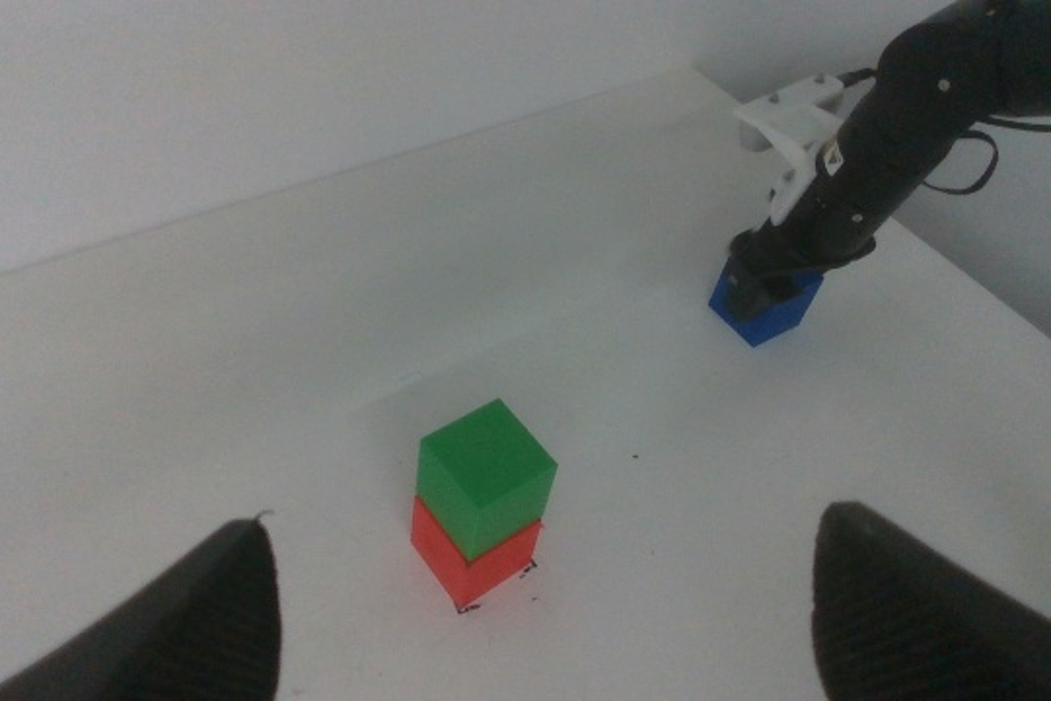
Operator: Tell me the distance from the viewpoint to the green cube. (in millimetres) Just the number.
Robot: 431
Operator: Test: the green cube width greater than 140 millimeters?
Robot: No
